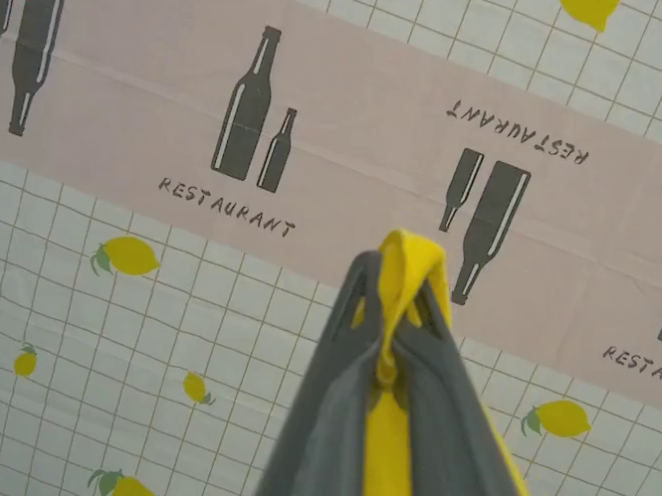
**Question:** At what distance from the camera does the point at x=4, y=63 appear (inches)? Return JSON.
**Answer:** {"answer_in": 23.4}

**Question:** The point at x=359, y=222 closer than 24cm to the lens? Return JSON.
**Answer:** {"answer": false}

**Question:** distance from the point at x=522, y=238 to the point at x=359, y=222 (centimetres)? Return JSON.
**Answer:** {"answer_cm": 19.5}

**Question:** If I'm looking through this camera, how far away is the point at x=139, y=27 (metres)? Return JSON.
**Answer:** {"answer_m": 0.566}

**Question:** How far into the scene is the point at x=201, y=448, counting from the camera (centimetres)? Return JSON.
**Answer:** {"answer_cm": 67.3}

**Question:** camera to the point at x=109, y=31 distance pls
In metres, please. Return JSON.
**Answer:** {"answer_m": 0.571}

